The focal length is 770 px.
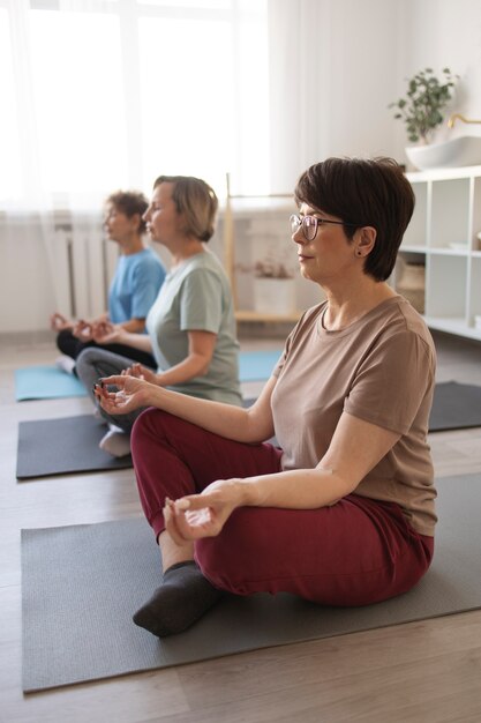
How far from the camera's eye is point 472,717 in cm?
126

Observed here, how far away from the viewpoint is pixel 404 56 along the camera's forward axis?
522cm

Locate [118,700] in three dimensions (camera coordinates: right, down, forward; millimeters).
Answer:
(-209, 579, 1321)

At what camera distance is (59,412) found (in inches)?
130

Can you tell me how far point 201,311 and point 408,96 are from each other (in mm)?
3097

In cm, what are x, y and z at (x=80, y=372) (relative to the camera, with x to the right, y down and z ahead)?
(-59, 4, 285)

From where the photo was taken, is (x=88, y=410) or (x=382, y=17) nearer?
(x=88, y=410)

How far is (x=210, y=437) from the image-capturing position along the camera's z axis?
1.75 m

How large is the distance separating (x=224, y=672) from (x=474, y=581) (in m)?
0.63

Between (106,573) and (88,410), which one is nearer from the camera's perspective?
(106,573)

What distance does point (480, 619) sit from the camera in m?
1.55

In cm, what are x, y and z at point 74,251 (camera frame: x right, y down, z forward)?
(-104, -69, 484)

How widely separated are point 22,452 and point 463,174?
268 cm

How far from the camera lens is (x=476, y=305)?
410cm

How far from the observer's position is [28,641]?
1.50 metres

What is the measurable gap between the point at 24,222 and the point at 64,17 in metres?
1.21

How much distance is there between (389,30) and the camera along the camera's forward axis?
5207mm

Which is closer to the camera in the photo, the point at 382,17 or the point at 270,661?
the point at 270,661

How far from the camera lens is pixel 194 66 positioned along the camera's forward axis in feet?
15.9

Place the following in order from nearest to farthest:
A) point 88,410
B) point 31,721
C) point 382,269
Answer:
1. point 31,721
2. point 382,269
3. point 88,410

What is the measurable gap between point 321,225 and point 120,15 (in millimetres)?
3753

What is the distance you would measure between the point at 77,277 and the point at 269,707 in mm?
3906

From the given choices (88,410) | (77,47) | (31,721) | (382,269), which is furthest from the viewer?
(77,47)
